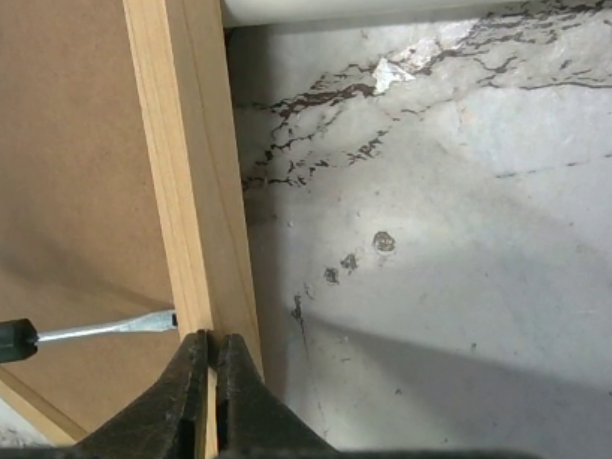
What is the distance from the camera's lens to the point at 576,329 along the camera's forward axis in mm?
117

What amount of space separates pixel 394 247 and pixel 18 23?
0.143 meters

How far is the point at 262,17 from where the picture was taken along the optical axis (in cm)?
13.4

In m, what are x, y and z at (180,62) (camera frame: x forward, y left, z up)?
(0.125, 0.027, 0.036)

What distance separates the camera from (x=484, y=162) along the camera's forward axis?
0.407ft

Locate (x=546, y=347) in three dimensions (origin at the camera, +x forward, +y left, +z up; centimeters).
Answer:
(12.1, -4.8, -2.4)

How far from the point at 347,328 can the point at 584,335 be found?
0.185 feet

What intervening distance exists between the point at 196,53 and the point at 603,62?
7.8cm

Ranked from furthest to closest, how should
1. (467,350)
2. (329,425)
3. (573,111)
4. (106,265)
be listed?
(106,265)
(329,425)
(467,350)
(573,111)

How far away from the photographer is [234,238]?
0.474 feet

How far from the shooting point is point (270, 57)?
157 millimetres

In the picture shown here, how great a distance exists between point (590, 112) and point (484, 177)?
22mm

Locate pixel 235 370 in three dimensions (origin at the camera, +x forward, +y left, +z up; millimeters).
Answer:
(112, 14, -27)

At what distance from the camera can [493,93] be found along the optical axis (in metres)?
0.121

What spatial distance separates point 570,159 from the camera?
113 millimetres

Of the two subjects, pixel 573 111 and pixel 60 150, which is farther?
pixel 60 150

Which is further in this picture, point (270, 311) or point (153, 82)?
point (270, 311)

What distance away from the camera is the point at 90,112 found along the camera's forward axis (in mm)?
174

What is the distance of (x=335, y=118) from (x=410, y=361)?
0.061 m

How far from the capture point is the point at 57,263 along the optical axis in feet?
0.704

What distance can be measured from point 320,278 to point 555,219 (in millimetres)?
61

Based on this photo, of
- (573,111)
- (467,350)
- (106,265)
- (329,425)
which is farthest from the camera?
(106,265)

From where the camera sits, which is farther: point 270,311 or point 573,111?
point 270,311
